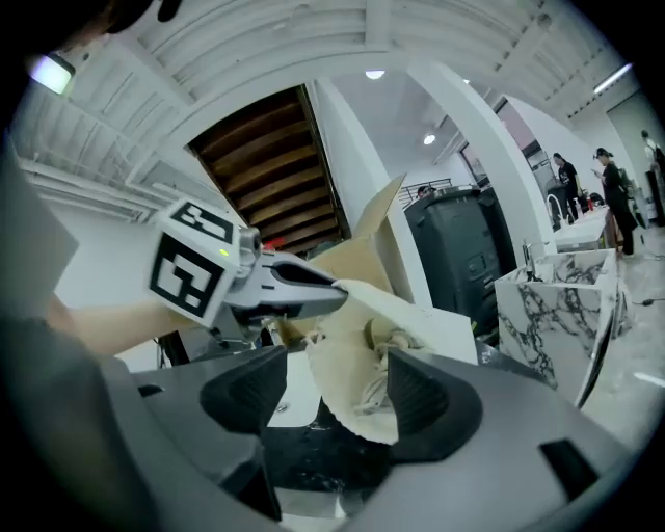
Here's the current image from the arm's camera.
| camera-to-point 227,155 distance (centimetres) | 127.7 |
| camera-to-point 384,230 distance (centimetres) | 83.1 |
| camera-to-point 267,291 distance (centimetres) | 13.5 |
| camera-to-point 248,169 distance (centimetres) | 150.7 |
